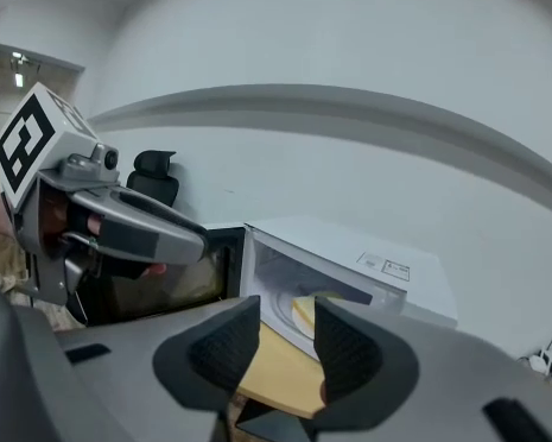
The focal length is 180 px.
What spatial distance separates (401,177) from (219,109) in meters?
1.05

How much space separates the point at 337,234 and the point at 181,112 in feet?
4.20

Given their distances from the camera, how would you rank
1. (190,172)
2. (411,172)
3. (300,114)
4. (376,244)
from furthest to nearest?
(190,172)
(300,114)
(411,172)
(376,244)

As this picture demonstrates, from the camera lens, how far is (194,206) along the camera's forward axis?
3.620ft

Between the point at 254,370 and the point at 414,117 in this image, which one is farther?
the point at 414,117

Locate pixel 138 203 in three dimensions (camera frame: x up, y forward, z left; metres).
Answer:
(0.015, 0.149, 0.132)

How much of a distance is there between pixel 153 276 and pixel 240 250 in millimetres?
198

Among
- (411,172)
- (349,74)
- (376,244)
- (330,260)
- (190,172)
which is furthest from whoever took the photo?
(190,172)

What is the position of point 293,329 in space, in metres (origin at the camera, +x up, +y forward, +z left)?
(-0.262, 0.397, -0.040)

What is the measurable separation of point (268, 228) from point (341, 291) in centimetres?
33.5

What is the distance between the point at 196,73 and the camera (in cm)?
77.4

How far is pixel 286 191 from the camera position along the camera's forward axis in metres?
0.86

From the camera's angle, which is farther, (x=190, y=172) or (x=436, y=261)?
(x=190, y=172)

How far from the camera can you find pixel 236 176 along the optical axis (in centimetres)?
95.2

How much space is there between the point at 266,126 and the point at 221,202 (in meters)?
0.49

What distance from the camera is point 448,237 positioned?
62.1cm

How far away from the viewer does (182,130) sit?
1.05 metres

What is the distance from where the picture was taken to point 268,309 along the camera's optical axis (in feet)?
1.48

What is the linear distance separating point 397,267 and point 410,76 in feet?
2.37

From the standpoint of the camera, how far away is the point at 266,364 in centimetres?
34.3

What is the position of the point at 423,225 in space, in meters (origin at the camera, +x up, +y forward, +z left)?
(-0.027, 0.660, -0.659)

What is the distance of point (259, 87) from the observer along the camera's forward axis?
0.70 meters

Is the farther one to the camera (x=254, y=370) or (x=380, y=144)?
(x=380, y=144)
